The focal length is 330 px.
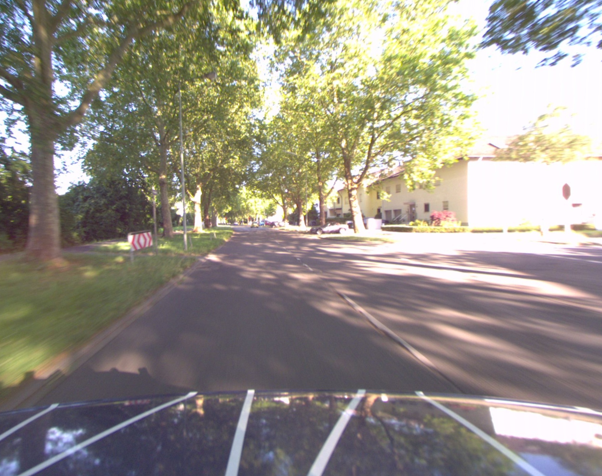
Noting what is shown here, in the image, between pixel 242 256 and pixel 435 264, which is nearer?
pixel 435 264

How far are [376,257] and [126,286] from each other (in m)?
10.2

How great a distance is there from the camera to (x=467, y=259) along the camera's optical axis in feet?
44.4

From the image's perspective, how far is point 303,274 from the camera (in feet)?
34.1

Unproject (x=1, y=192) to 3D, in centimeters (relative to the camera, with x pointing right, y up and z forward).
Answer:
(-1620, 244, 1530)

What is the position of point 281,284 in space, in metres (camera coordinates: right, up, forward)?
(-0.60, -1.23, 8.83)

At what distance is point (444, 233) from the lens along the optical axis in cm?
3009

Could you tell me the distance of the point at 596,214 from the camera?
3203 cm

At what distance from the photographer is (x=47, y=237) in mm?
8781

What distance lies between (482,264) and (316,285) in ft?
22.0

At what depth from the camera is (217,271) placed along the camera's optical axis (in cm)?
1089

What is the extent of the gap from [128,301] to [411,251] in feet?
44.5

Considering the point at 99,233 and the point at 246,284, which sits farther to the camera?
the point at 99,233

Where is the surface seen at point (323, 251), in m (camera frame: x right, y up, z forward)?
(0.97, -0.68, 16.97)

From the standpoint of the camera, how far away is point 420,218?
4003 centimetres

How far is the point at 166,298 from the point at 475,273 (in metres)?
8.70

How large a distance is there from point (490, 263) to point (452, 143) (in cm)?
1221

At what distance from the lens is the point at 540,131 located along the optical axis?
17861mm

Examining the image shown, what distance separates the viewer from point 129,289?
6977mm

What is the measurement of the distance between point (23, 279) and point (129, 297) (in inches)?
144

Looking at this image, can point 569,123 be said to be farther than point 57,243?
Yes

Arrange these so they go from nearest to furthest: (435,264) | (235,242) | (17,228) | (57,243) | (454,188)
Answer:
(57,243) < (435,264) < (17,228) < (235,242) < (454,188)

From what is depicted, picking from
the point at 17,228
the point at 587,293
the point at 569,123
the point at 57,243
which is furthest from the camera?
the point at 569,123
